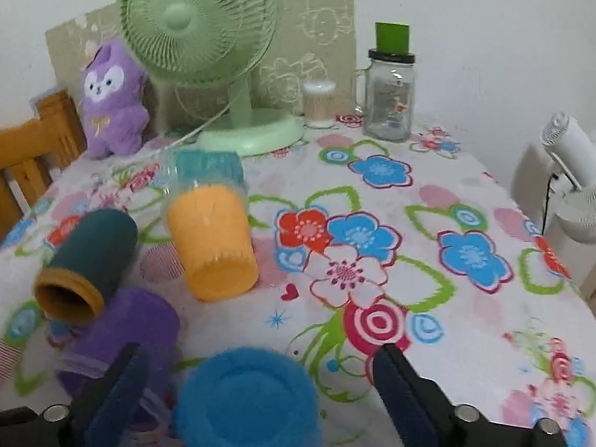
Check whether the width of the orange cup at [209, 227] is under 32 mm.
no
